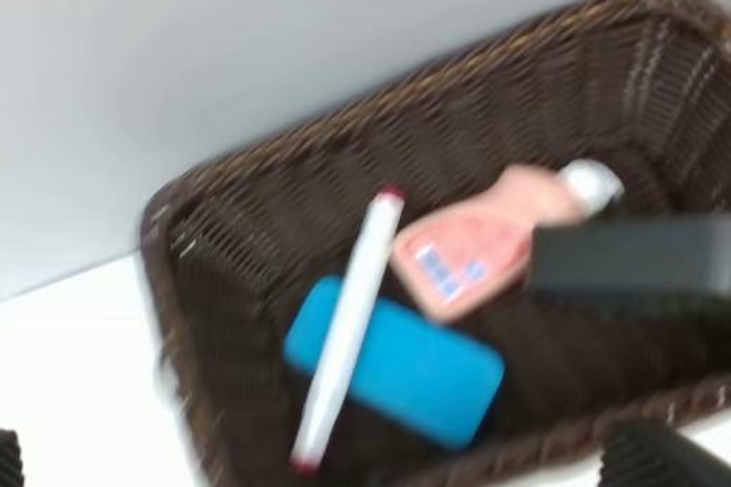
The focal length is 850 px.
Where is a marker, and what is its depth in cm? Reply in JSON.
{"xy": [348, 329], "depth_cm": 42.4}
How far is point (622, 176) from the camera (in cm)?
44.3
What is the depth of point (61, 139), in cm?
39.6
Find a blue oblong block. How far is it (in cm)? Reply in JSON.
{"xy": [416, 385], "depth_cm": 42.9}
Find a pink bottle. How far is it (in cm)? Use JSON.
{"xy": [472, 244], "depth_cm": 43.0}
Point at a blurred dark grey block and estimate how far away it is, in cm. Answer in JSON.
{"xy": [633, 258], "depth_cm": 35.7}
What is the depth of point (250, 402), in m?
0.432
